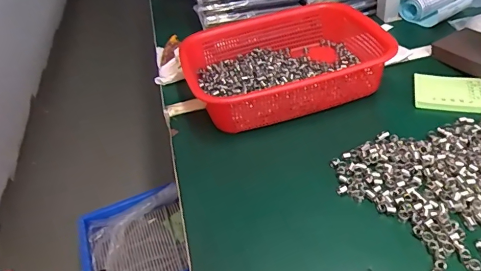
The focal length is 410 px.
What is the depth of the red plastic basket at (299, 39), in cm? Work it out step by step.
Endpoints: (189, 88), (394, 37)
Real span ≈ 31.6 cm
Span in the image = √((394 − 189)² + (88 − 37)²) = 211 px
Distance from the camera = focal length × real span / span in the image = 410 × 31.6 / 211 = 61.4 cm
